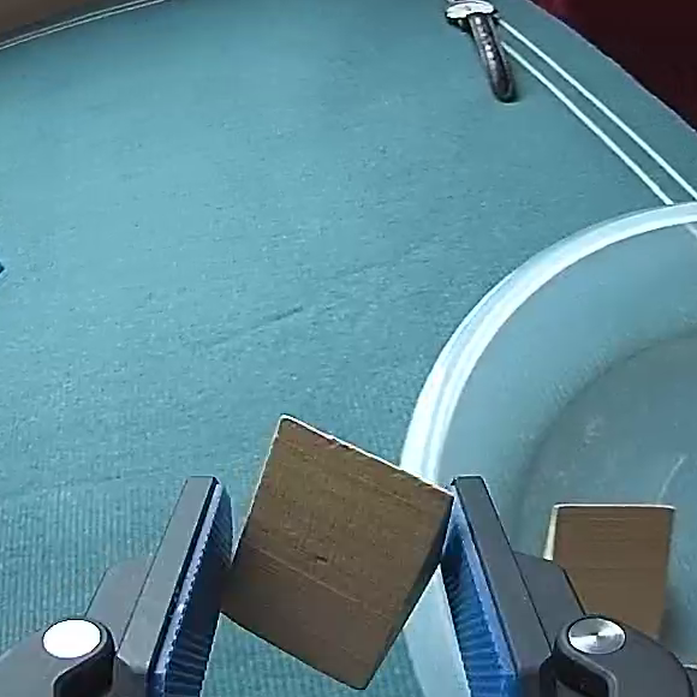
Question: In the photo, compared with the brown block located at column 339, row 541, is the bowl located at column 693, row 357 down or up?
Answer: up

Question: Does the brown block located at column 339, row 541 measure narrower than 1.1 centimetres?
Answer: no

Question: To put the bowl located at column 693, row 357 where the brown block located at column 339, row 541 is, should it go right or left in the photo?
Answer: left

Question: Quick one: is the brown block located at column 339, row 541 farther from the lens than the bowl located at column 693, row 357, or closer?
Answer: closer

